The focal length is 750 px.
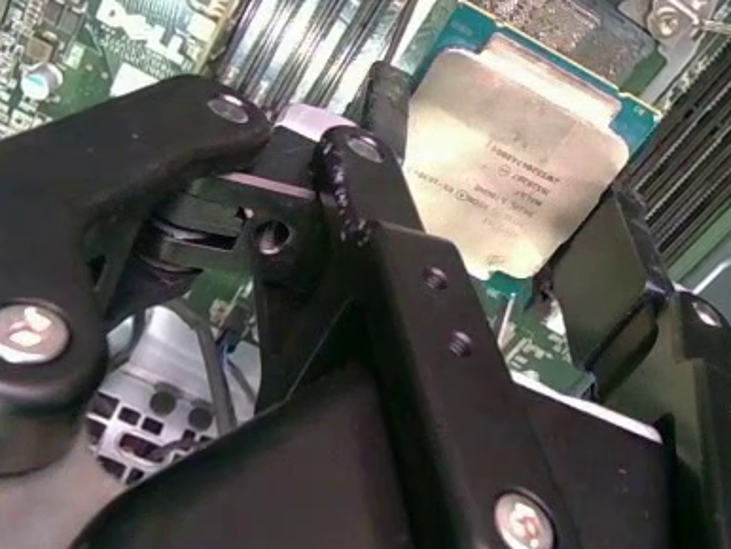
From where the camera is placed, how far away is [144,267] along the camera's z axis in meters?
0.10

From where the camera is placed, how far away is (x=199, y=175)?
9.8 cm

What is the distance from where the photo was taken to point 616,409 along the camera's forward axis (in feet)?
0.37

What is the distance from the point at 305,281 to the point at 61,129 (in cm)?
3.9

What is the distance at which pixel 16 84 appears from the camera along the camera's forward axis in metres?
0.24

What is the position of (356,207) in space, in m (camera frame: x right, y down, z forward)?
(-0.001, -0.009, 0.097)

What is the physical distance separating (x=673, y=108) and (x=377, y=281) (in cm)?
16.9

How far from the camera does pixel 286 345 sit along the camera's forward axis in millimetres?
105

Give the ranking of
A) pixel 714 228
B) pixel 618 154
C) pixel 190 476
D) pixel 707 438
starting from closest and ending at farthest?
pixel 190 476 → pixel 707 438 → pixel 618 154 → pixel 714 228

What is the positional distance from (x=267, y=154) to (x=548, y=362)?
19.8 centimetres

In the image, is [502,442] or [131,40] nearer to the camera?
[502,442]

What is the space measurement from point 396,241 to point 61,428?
41 mm

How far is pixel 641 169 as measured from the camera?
22.8 cm

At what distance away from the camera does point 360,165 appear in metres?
0.11

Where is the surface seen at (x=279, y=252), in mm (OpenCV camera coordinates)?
(-12, -3, 108)

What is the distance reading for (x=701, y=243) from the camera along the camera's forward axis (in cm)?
24.3

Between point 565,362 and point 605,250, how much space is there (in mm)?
155

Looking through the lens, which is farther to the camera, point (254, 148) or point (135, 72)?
point (135, 72)

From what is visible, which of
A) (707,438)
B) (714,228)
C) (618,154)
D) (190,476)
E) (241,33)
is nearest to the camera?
(190,476)

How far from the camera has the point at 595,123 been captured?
0.14 metres

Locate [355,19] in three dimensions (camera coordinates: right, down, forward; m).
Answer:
(-0.003, -0.073, 0.211)
